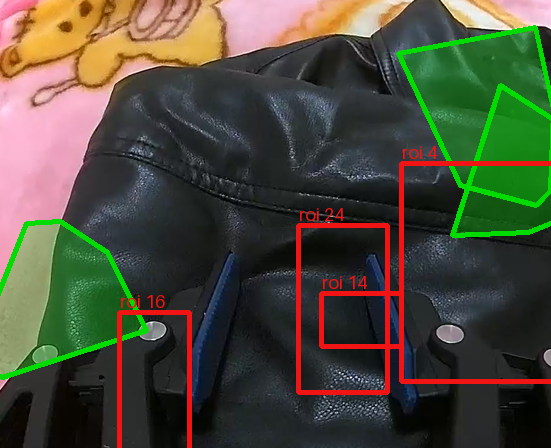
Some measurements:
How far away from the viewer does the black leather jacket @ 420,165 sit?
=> 12.0 centimetres
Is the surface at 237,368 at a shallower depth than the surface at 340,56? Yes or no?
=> Yes
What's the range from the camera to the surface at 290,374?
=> 9.6 centimetres
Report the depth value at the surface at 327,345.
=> 9.9 centimetres
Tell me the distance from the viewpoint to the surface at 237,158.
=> 12.3 centimetres
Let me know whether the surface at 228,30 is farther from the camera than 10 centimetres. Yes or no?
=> Yes
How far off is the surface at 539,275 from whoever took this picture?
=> 11.0 centimetres
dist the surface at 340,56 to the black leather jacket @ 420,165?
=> 9.2 centimetres
